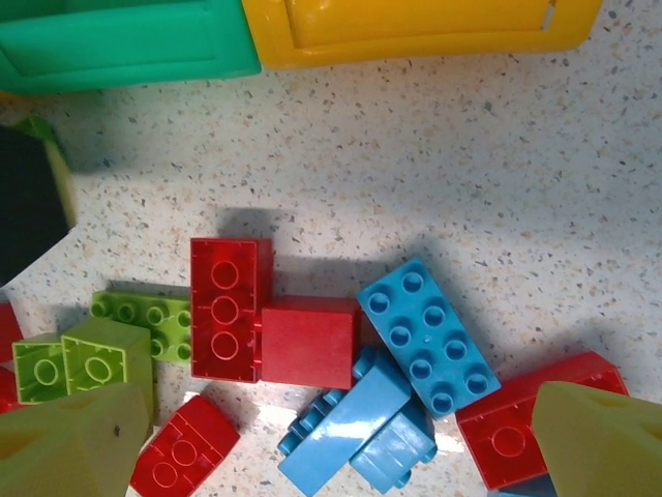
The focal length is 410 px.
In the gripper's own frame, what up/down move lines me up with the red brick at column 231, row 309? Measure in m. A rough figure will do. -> 0.03 m down
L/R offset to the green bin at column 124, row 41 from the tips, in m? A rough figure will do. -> 0.09 m left
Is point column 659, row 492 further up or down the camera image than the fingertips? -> down
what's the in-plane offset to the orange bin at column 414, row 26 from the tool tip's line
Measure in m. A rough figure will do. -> 0.03 m right; 0.08 m up
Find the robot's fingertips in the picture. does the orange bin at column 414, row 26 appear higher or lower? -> higher
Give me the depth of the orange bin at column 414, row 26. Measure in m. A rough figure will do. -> approximately 0.14 m
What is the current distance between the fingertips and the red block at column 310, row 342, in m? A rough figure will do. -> approximately 0.07 m
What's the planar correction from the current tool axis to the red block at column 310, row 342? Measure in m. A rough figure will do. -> 0.01 m left; 0.03 m down
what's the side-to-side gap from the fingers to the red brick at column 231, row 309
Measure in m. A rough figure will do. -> 0.05 m left
